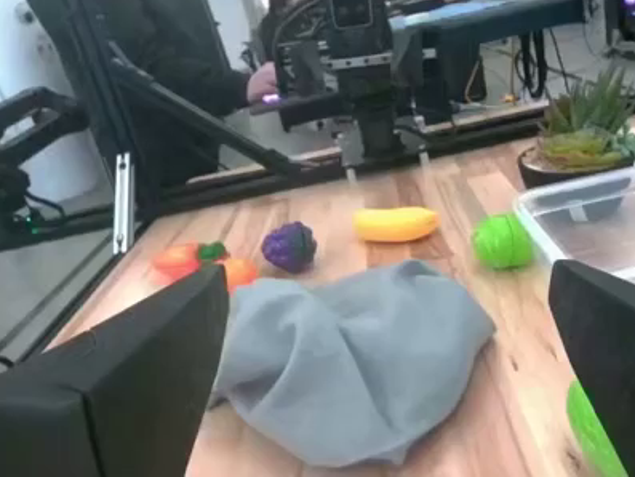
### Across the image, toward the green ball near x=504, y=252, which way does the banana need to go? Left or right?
right

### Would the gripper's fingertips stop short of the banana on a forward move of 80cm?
no

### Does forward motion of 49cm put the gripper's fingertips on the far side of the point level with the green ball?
yes

